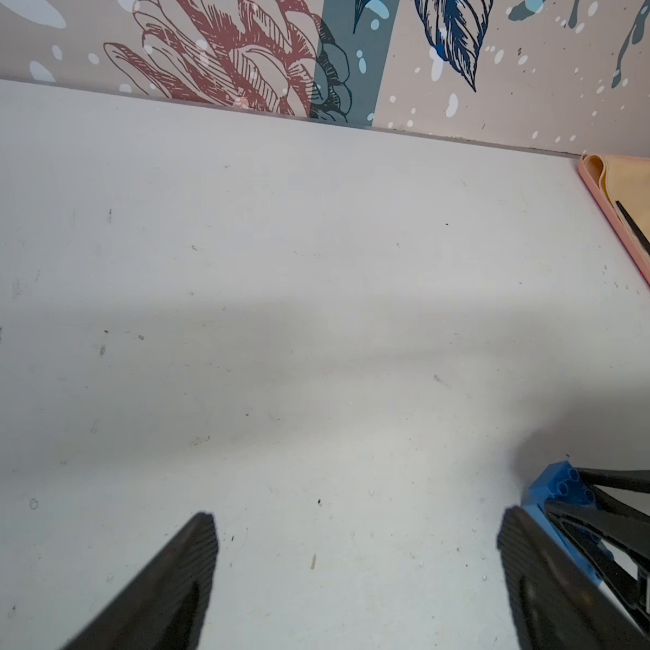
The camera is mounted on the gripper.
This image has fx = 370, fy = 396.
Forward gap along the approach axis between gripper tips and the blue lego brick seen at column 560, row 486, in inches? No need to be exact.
Approx. 5 in
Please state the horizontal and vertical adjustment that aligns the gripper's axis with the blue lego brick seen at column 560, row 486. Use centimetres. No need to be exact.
14 cm to the right and 13 cm down
